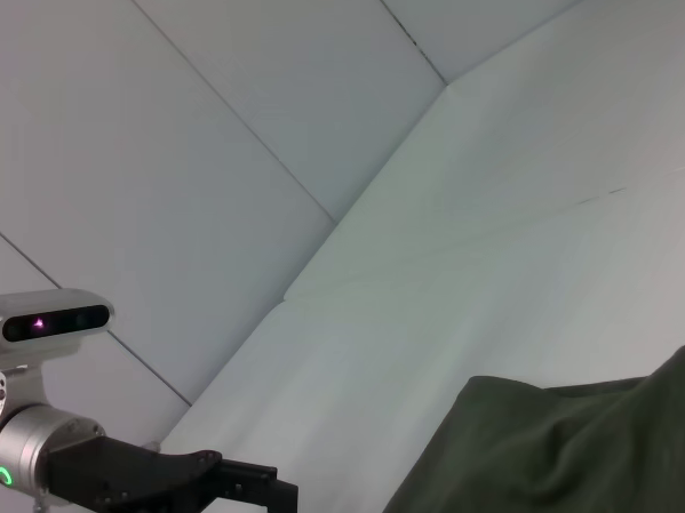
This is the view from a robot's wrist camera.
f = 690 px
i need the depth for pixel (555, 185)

66.8 cm

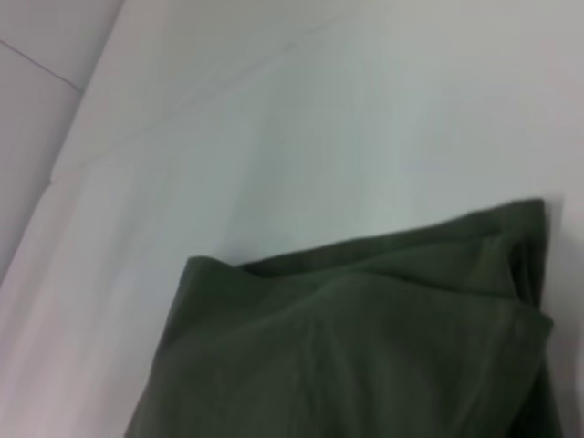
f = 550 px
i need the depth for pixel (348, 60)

41.6 cm

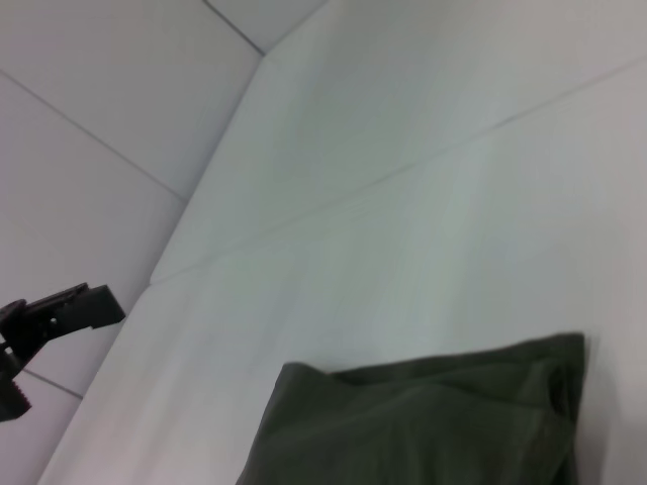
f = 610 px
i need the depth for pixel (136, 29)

115.4 cm

